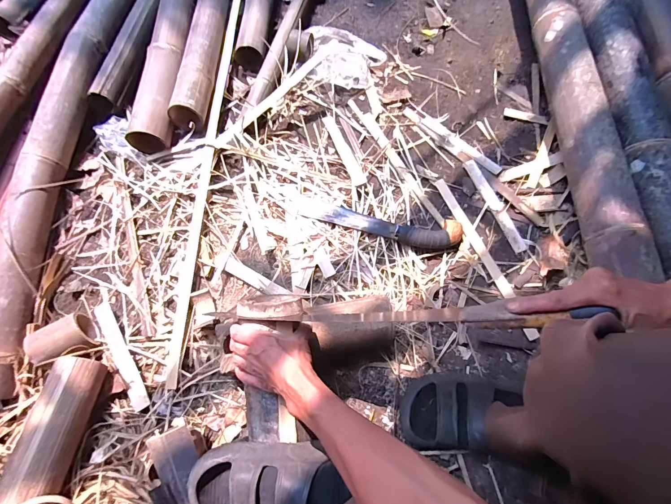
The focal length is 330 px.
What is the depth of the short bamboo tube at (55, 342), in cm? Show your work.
Edges: (23, 350), (93, 325)
True span ≈ 13.0 cm
Span in the image = √((93 - 23)² + (350 - 325)²) = 74 px
Distance from the camera = focal length × true span / span in the image = 330 × 13.0 / 74 = 58.0 cm
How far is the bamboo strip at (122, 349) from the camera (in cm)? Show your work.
Edges: (100, 303), (143, 409)
True span ≈ 19.9 cm
Span in the image = √((143 - 100)² + (409 - 303)²) = 114 px
Distance from the camera = focal length × true span / span in the image = 330 × 19.9 / 114 = 57.6 cm
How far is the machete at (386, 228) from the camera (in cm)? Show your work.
Edges: (293, 210), (462, 235)
True span ≈ 33.3 cm
Span in the image = √((462 - 293)² + (235 - 210)²) = 171 px
Distance from the camera = focal length × true span / span in the image = 330 × 33.3 / 171 = 64.3 cm
